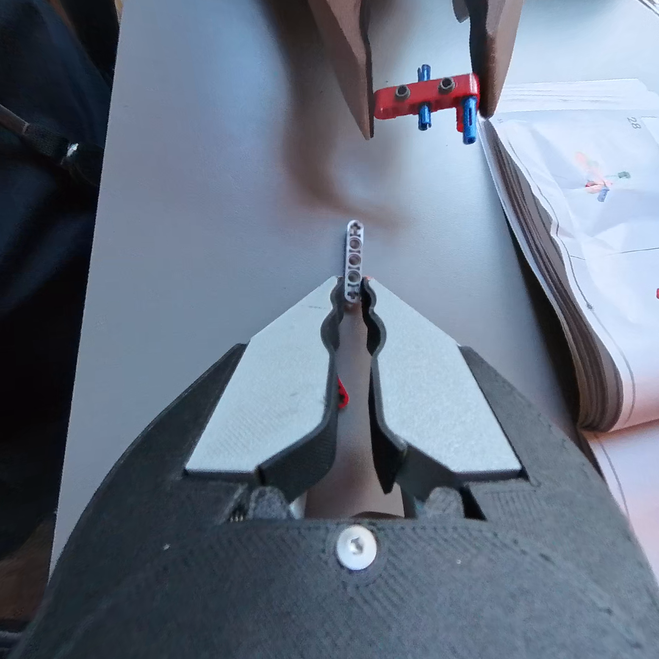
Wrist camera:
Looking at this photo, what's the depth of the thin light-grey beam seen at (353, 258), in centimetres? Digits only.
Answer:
15.5
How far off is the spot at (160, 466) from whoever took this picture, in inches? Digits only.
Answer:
2.7
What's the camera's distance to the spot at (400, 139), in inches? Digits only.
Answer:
6.8
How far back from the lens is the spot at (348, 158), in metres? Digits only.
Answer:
0.169
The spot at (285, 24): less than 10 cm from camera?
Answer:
No.
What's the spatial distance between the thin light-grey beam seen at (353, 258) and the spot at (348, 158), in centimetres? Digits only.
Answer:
5.6
